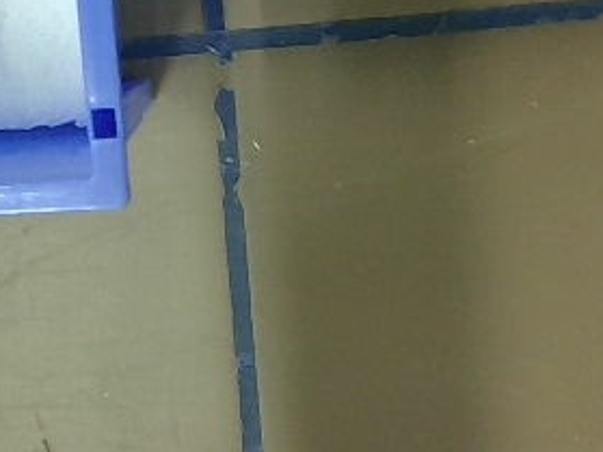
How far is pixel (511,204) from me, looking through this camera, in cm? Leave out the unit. 49.4
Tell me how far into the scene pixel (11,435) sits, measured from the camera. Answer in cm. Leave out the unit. 49.9
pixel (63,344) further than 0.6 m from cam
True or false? false
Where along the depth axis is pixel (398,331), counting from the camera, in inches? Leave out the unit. 19.8
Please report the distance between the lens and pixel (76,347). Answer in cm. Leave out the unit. 49.2
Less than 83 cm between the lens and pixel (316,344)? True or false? true
